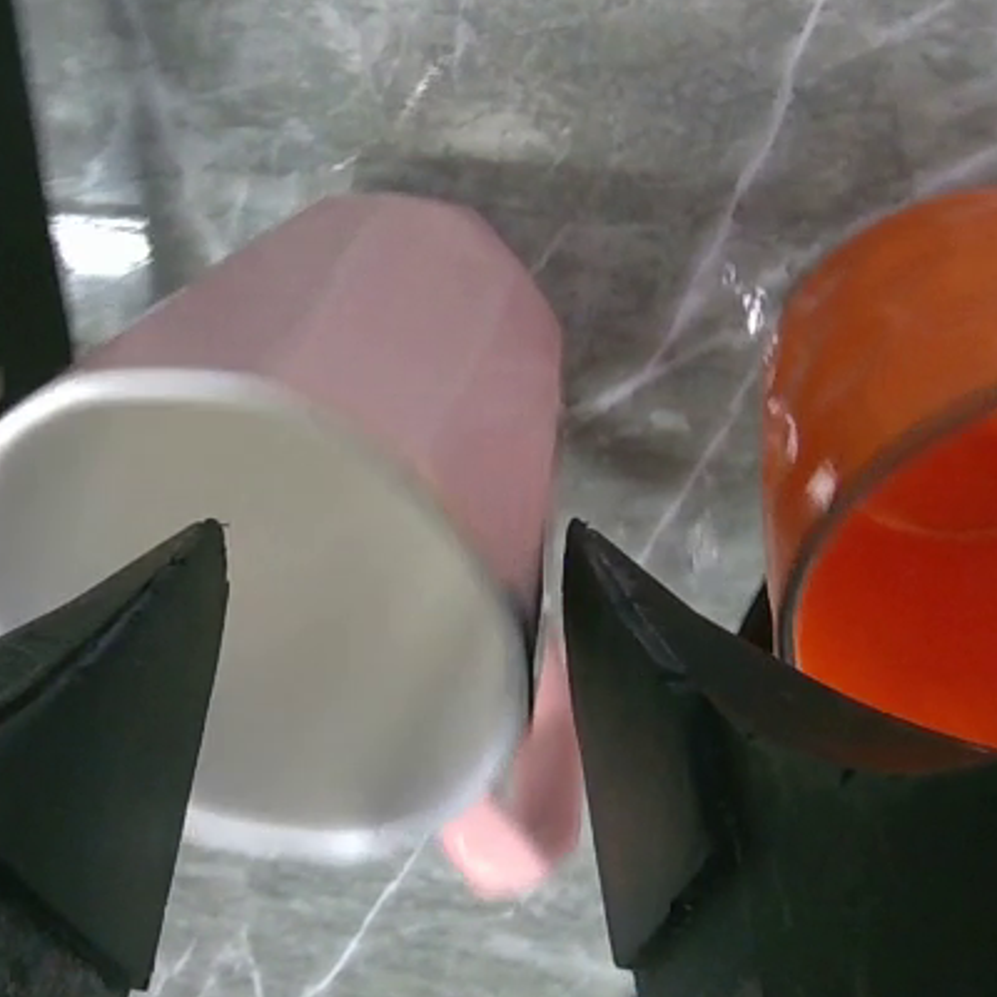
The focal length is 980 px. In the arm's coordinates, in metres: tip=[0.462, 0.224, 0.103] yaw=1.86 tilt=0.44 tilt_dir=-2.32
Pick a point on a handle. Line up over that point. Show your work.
Handle: at (507, 846)
Where the gripper would land: (491, 329)
Offset right in the picture ≈ 0.022 m
Offset up in the picture ≈ -0.048 m
Picture right, in the arm's axes = (cos(yaw), sin(yaw)) = (cos(1.86), sin(1.86)) = (-0.285, 0.958)
Picture up, in the arm's axes = (-sin(yaw), cos(yaw)) = (-0.958, -0.285)
Move = offset right * picture right + offset up * picture up = 0.022 * (-0.285, 0.958) + (-0.048) * (-0.958, -0.285) = (0.040, 0.035) m
Goal = tip + move = (0.462, 0.224) + (0.040, 0.035) = (0.502, 0.259) m
Distance to move = sqrt(0.040^2 + 0.035^2) = 0.053 m
Lined up already (within 0.02 m)? 0.053 >= 0.02, so no
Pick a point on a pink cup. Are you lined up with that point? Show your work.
Pink cup: at (345, 397)
Where the gripper would land: (491, 329)
Offset right in the picture ≈ 0.001 m
Offset up in the picture ≈ 0.035 m (measured in the arm's xy plane; from this camera angle, the point appears below the landing spot)
Picture right, in the arm's axes = (cos(yaw), sin(yaw)) = (cos(1.86), sin(1.86)) = (-0.285, 0.958)
Picture up, in the arm's axes = (-sin(yaw), cos(yaw)) = (-0.958, -0.285)
Move = offset right * picture right + offset up * picture up = 0.001 * (-0.285, 0.958) + 0.035 * (-0.958, -0.285) = (-0.034, -0.009) m
Goal = tip + move = (0.462, 0.224) + (-0.034, -0.009) = (0.428, 0.215) m
Distance to move = sqrt((-0.034)^2 + (-0.009)^2) = 0.035 m
Lined up (within 0.02 m)? 0.035 >= 0.02, so no
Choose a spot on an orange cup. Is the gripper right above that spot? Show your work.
Orange cup: at (983, 407)
Where the gripper would land: (491, 329)
Offset right in the picture ≈ 0.078 m
Offset up in the picture ≈ 0.029 m (measured in the arm's xy plane; from this camera angle, the point appears below the landing spot)
Picture right, in the arm's axes = (cos(yaw), sin(yaw)) = (cos(1.86), sin(1.86)) = (-0.285, 0.958)
Picture up, in the arm's axes = (-sin(yaw), cos(yaw)) = (-0.958, -0.285)
Move = offset right * picture right + offset up * picture up = 0.078 * (-0.285, 0.958) + 0.029 * (-0.958, -0.285) = (-0.050, 0.066) m
Goal = tip + move = (0.462, 0.224) + (-0.050, 0.066) = (0.412, 0.290) m
Distance to move = sqrt((-0.050)^2 + 0.066^2) = 0.083 m
Lined up (within 0.02 m)? 0.083 >= 0.02, so no
